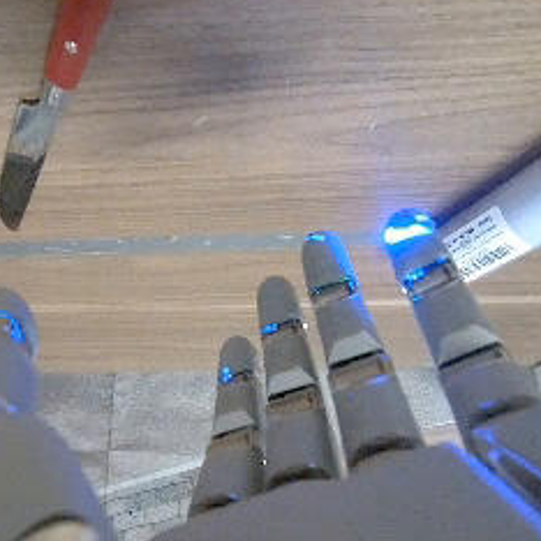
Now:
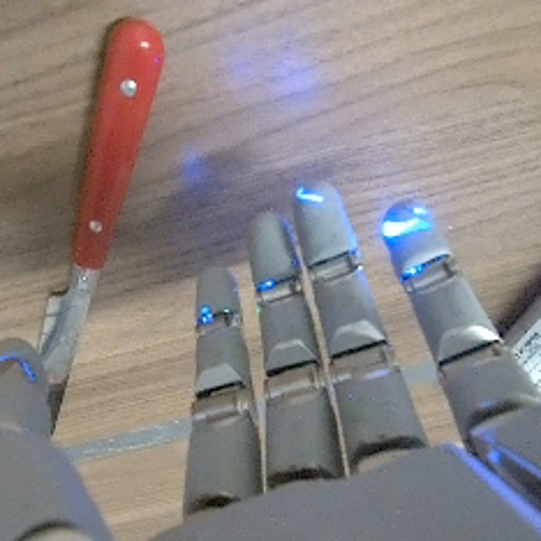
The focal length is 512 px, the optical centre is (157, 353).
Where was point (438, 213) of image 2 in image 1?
[415, 97]
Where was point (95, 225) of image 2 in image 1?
[71, 46]
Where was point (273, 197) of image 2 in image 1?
[257, 49]
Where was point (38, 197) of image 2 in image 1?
[13, 0]
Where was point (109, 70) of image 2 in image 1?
out of view
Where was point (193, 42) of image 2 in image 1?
out of view
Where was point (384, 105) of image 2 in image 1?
out of view
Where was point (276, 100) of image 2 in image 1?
out of view
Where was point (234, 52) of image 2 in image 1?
out of view
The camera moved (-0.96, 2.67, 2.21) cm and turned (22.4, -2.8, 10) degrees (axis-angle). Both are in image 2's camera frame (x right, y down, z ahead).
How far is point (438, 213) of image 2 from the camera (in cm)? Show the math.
Match in image 1: (415, 97)
Lens distortion: small, but non-square pixels can throw off triangulation
Estimated depth ≈ 22.7 cm
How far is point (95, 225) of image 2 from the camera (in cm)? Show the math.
Match in image 1: (71, 46)
Lens distortion: small, but non-square pixels can throw off triangulation
Estimated depth ≈ 19.8 cm
